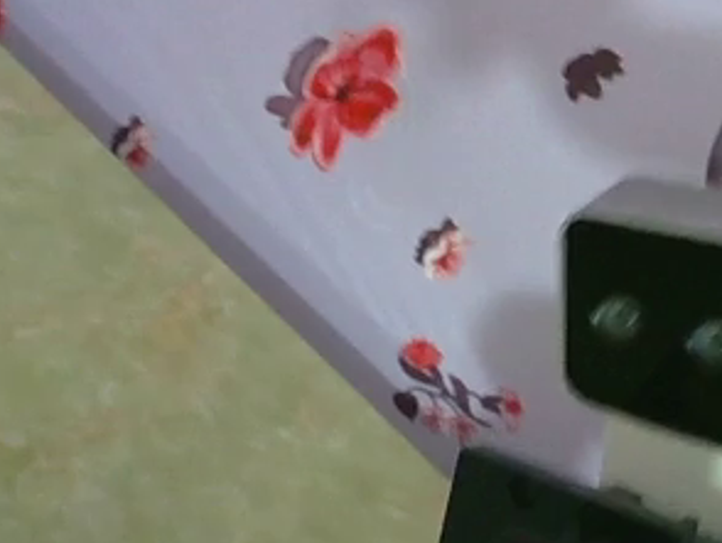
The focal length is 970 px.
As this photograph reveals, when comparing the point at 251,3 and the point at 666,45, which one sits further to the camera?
the point at 251,3

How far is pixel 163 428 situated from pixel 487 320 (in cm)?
28.5

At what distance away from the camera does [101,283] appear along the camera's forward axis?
59.5 centimetres

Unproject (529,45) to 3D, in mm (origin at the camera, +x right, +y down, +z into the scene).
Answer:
(117, -158, 670)

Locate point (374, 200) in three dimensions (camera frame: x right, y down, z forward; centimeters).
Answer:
(1.0, -5.4, 73.3)

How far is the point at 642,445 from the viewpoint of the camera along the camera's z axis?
0.635ft

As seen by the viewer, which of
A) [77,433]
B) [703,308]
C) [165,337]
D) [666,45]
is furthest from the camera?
[666,45]

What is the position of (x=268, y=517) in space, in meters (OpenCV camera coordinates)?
(-0.050, 0.134, 0.530)

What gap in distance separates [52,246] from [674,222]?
489mm

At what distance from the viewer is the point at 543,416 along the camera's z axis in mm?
725

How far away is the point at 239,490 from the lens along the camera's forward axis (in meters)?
0.531

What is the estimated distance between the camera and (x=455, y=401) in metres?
0.746

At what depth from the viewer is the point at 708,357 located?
0.171 metres

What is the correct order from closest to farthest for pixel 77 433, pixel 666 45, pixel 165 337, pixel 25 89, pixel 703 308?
pixel 703 308 < pixel 77 433 < pixel 165 337 < pixel 666 45 < pixel 25 89

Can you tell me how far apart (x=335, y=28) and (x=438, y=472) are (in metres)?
0.331

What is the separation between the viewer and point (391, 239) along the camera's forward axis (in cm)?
73.5

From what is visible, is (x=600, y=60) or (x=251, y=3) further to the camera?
(x=251, y=3)

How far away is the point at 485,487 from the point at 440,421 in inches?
21.94

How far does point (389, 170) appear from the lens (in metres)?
0.724

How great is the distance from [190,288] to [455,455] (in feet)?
0.810

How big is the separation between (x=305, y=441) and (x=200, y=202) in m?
0.260

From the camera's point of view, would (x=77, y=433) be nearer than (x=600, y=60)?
Yes

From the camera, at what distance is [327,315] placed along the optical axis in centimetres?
76.7
